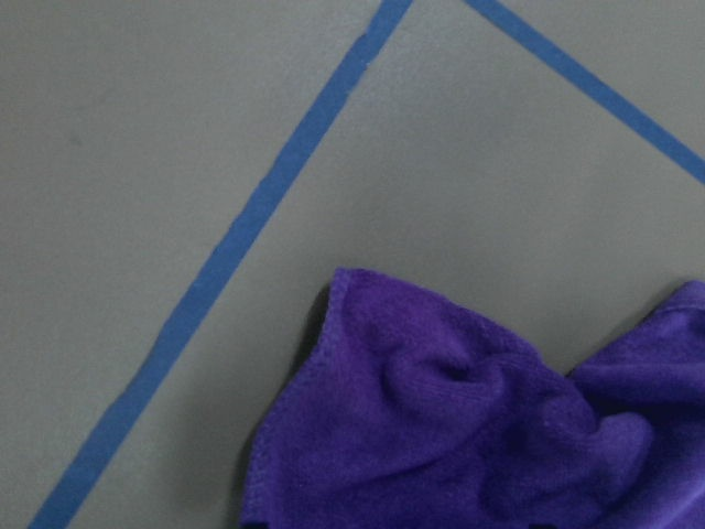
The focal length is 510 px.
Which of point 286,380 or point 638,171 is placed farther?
point 638,171

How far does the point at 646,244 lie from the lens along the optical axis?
220 millimetres

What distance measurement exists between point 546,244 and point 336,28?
0.393 feet

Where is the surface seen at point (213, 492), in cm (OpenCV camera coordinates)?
(-4.7, 7.7, 17.1)

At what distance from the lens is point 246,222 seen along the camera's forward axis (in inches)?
7.14

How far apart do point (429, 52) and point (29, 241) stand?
0.527ft

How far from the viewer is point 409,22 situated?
7.98 inches

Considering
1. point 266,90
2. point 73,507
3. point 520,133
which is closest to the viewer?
point 73,507

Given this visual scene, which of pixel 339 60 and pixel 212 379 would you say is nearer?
pixel 212 379

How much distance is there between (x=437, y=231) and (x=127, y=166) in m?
0.115

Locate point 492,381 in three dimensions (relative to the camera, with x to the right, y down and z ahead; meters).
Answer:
(0.048, 0.041, 0.177)

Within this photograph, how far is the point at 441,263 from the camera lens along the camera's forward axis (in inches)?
7.79

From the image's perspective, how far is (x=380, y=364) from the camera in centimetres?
16.9

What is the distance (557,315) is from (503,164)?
6.5 centimetres

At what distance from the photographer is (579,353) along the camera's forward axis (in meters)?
0.209

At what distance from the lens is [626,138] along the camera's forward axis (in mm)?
222

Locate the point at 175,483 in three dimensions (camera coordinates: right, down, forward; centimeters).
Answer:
(-5.9, 7.3, 16.9)

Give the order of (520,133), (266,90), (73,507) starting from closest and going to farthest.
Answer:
1. (73,507)
2. (266,90)
3. (520,133)

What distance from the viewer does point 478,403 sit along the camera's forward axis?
0.564 feet

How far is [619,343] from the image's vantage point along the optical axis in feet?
0.667

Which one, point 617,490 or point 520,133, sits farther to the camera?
point 520,133

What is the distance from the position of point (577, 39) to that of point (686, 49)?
5.8 centimetres

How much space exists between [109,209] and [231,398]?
0.076m
